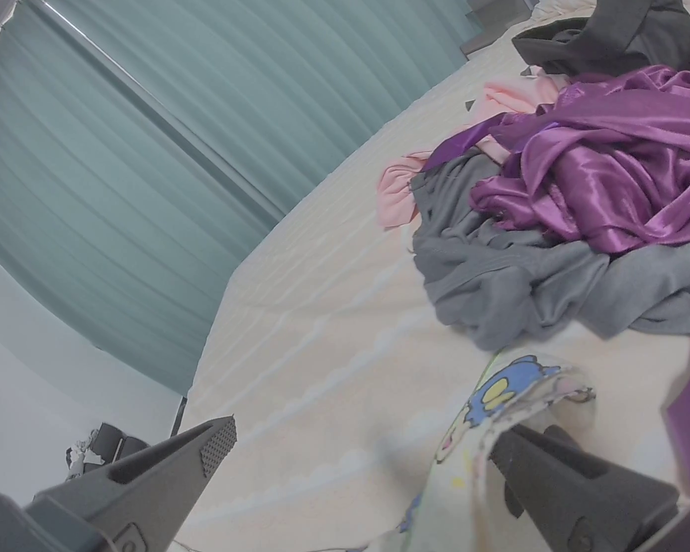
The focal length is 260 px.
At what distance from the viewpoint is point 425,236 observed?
0.172 metres

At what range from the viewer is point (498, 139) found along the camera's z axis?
16.6 centimetres

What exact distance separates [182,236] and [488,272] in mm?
1515

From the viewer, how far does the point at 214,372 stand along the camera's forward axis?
450mm

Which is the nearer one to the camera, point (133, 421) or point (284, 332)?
point (284, 332)

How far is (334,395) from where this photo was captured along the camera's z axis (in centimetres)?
19.7

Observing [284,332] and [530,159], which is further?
[284,332]

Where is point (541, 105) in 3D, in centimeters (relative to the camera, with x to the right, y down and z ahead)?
(14.7, -13.2, 14.5)

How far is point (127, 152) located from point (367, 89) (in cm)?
123.2

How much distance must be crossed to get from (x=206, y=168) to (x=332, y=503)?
1.375 meters

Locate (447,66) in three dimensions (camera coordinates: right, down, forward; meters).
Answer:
(0.541, -1.129, 1.103)

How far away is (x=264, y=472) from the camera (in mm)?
188

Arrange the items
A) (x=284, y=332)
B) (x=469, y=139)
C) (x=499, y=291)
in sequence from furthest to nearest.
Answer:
(x=284, y=332) > (x=469, y=139) > (x=499, y=291)

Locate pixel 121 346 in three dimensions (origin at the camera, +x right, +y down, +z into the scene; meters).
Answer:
(-1.578, 0.472, 1.421)

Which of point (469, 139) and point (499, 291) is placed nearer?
point (499, 291)

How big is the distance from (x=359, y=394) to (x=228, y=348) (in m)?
0.388

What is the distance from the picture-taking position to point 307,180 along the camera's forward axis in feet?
4.101

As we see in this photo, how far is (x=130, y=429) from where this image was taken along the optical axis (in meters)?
1.210

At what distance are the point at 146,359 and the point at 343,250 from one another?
1.929 m

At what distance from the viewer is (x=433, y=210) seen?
20.3 cm

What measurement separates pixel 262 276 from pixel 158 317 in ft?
4.257

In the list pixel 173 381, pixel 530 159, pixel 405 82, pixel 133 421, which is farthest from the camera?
pixel 173 381

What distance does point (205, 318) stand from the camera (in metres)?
1.510
